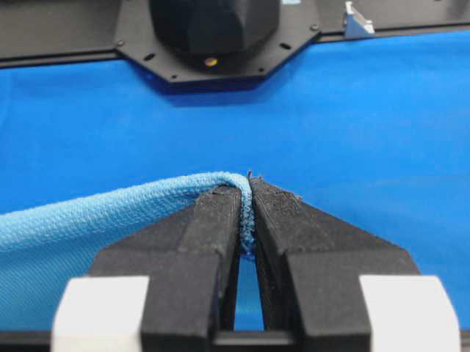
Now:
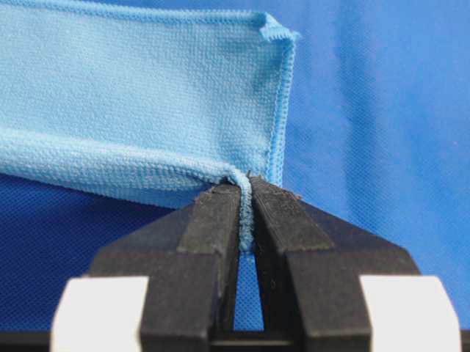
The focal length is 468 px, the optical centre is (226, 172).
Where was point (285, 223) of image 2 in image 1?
on the gripper
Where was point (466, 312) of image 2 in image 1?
out of view
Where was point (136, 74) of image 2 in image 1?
out of view
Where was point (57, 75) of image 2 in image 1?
out of view
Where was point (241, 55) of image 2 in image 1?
out of view
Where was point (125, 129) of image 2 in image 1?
out of view
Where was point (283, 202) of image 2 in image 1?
on the gripper
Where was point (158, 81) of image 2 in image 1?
out of view
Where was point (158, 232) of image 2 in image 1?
on the gripper
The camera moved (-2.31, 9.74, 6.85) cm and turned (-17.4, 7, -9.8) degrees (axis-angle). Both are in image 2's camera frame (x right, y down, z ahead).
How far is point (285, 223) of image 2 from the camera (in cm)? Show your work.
Match in image 1: it moves with the camera, so can't triangulate
Depth by eye ≈ 10.3 cm
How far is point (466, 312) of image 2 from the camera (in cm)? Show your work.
Match in image 1: out of view, so can't triangulate
Depth by eye ≈ 20.3 cm
